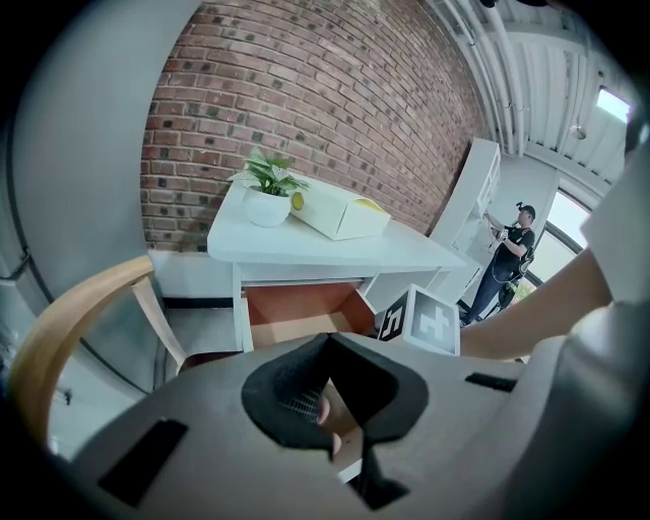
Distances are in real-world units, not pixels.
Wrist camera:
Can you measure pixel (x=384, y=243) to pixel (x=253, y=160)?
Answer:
11.7 inches.
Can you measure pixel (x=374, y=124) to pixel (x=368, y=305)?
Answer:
35.7 inches.
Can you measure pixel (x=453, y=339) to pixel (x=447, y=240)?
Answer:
67.1 inches.
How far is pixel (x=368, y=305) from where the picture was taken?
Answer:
14.9 inches.
